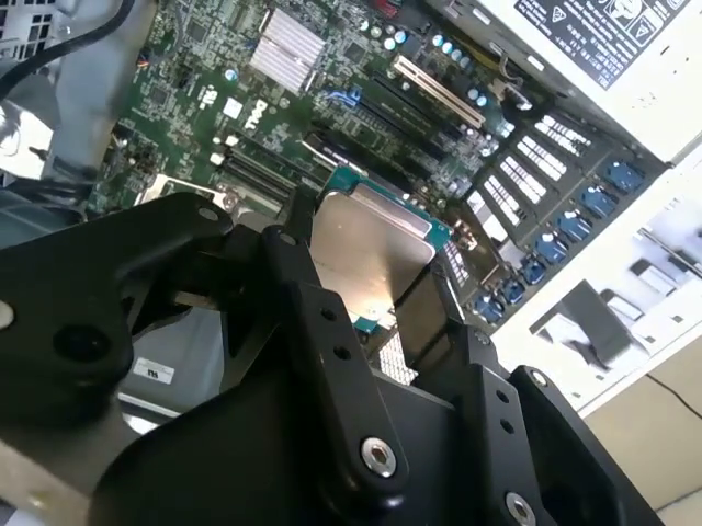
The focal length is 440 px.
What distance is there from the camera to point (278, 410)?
0.235 feet

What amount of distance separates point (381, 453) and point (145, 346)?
351mm

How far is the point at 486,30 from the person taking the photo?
0.25 metres

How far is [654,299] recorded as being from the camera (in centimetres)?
49.2

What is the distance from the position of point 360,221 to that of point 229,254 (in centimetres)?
4.8

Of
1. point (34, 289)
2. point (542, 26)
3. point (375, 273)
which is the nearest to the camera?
point (34, 289)

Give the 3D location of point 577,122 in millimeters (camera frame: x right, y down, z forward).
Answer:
(162, -100, 307)

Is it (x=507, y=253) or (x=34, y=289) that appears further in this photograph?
(x=507, y=253)

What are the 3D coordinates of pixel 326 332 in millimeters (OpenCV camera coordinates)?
(-4, 13, 81)

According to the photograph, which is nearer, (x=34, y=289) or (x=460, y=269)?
(x=34, y=289)

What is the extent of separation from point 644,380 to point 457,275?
78.09 inches

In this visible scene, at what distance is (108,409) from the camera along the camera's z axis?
0.06 m

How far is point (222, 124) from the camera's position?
0.36 metres

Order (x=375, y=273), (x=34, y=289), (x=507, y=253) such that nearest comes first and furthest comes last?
(x=34, y=289)
(x=375, y=273)
(x=507, y=253)

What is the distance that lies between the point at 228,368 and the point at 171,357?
302 mm

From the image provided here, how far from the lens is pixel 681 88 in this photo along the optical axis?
0.689 ft

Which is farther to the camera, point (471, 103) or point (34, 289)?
point (471, 103)

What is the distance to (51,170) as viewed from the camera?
0.39 metres

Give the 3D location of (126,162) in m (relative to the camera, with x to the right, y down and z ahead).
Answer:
(-0.192, -0.086, 0.371)

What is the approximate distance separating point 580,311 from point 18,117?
469 mm

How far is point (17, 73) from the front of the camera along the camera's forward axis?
0.28 meters

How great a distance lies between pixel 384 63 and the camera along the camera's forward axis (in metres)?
0.34

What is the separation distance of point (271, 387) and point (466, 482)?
3.7 centimetres
